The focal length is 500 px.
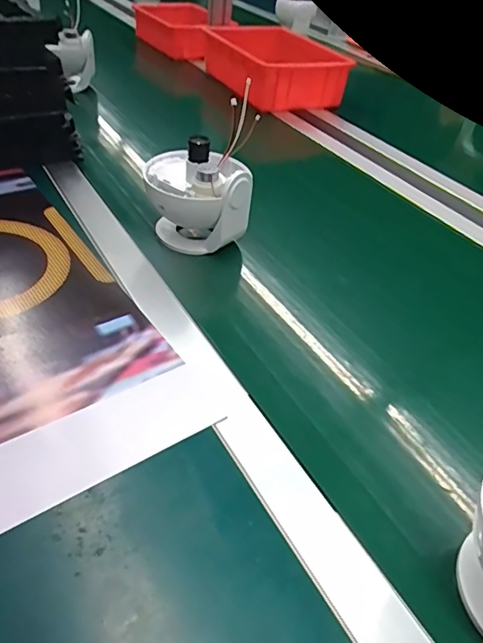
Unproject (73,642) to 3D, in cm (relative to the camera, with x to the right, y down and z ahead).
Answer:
(-9.0, 17.3, 26.7)

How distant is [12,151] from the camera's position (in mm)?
639

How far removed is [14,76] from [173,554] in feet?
1.889

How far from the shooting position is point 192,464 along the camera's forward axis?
13.90 inches

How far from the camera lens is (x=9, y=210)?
637 millimetres

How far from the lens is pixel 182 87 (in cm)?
113.5

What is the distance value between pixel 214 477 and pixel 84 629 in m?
0.117

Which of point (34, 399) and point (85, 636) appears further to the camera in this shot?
point (34, 399)

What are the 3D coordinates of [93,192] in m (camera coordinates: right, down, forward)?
(-0.198, -0.172, 0.660)

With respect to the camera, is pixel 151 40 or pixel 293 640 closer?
pixel 293 640

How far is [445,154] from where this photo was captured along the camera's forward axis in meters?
1.577

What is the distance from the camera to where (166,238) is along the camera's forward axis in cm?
58.0

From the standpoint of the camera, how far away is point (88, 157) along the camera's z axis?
71.2 centimetres

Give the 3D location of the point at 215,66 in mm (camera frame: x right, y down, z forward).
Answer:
(-57, -556, 1081)

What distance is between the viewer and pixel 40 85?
0.624 m

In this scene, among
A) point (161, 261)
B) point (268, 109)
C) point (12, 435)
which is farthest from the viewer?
point (268, 109)

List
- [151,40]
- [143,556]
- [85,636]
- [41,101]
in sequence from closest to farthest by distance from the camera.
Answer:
1. [85,636]
2. [143,556]
3. [41,101]
4. [151,40]

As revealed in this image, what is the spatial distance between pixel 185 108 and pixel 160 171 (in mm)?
647

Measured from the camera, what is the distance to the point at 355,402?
16.44 inches

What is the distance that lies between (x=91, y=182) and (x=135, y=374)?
14.71 inches

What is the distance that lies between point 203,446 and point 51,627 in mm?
142

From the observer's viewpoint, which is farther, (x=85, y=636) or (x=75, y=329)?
(x=75, y=329)

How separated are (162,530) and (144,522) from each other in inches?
0.51
